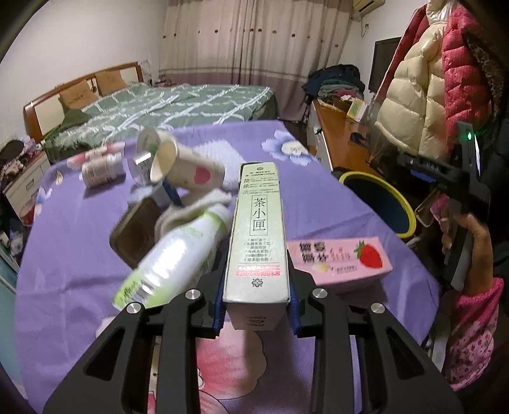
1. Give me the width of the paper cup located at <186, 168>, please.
0.046 metres
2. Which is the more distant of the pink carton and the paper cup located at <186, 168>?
The paper cup
